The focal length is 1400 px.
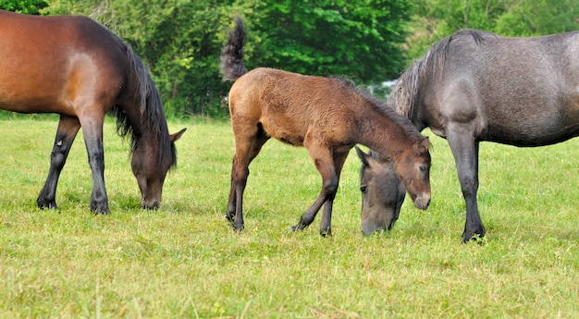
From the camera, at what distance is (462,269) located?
39.1 ft

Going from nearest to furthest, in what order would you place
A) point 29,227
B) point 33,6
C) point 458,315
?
point 458,315, point 29,227, point 33,6

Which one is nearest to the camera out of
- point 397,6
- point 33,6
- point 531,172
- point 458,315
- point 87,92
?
point 458,315

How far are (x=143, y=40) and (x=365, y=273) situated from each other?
47140mm

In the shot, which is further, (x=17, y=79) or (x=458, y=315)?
(x=17, y=79)

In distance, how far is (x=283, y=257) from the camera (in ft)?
39.6

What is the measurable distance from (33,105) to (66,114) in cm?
57

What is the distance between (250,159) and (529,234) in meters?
3.31

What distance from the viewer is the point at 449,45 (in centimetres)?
1564

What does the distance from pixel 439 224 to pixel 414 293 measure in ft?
23.7

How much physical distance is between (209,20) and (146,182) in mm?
42649

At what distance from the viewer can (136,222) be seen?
15062mm

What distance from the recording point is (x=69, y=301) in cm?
852

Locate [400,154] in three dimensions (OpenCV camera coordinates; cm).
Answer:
(116, -5, 1463)

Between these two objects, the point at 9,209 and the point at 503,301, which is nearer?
the point at 503,301

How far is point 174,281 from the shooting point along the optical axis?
9859 millimetres

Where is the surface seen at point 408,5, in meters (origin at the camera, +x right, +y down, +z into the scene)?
(6.54, -8.50, 77.19)

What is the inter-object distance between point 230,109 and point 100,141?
1.77 meters

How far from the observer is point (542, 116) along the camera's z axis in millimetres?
14828

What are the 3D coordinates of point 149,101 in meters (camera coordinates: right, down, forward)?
(-1.76, -0.73, 17.66)

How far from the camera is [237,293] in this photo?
31.1ft

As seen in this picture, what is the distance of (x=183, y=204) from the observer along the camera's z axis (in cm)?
1870

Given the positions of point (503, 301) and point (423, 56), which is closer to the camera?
point (503, 301)
